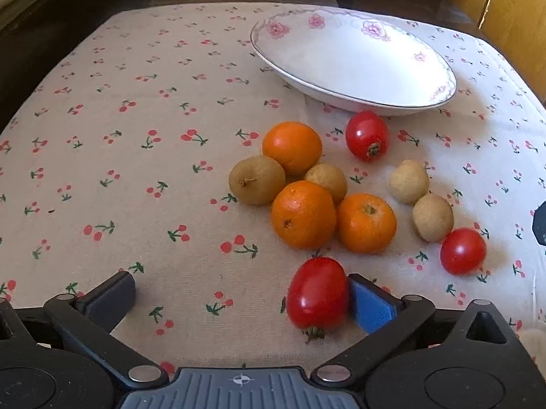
Given the location of the cherry-print cloth seen at column 107, row 172, the move that brings the white floral plate seen at column 354, row 62 there in camera terms is 20 cm left, 12 cm down and 8 cm back.
The horizontal direction the cherry-print cloth seen at column 107, row 172 must move in the image to reach the oval red tomato seen at column 366, row 133 is right.
For the white floral plate seen at column 354, row 62 versus the oval red tomato seen at column 366, row 133 in the camera frame, the vertical direction is up.
Which way the mandarin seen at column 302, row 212 moves to reach the cherry-print cloth seen at column 107, row 172, left or right in the image: left.
The mandarin is the target; the vertical direction the white floral plate seen at column 354, row 62 needs to travel in the image is down.
Pushing the oval red tomato seen at column 366, row 133 to the white floral plate seen at column 354, row 62 moves it, in depth from the camera, farther
With the mandarin as reference, camera depth of the white floral plate seen at column 354, row 62: farther.
